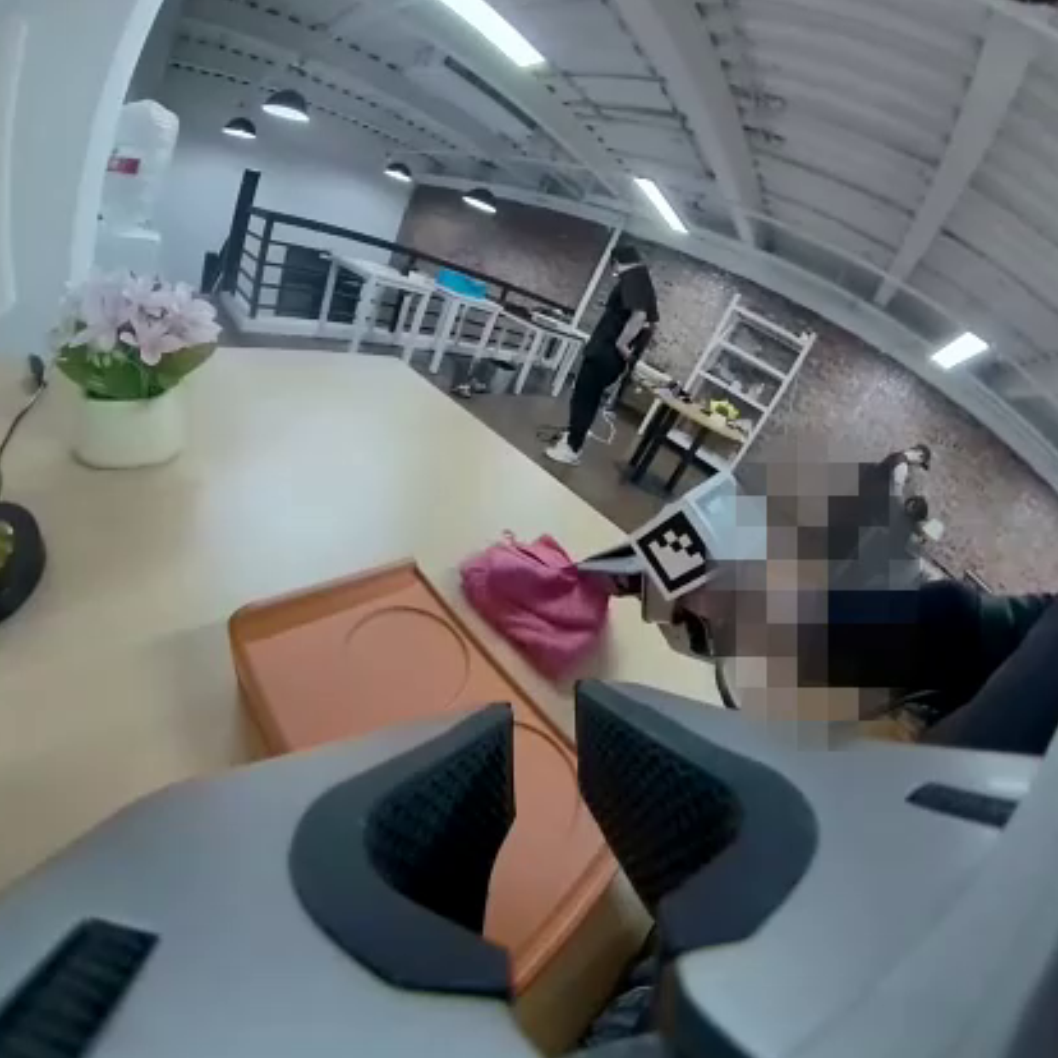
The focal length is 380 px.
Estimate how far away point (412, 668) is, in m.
0.228
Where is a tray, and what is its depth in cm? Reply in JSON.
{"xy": [359, 655], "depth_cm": 21.8}
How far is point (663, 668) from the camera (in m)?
0.422
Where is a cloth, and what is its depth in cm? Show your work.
Position in the image: (532, 596)
Opposite edges: (499, 635), (571, 562)
Size in the image = sqrt((571 - 499)^2 + (635 - 562)^2) = 103 px
True size ≈ 10.3 cm
Depth = focal length * true size / size in the image = 380 * 10.3 / 103 = 38.0 cm
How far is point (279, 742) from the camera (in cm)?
15.9
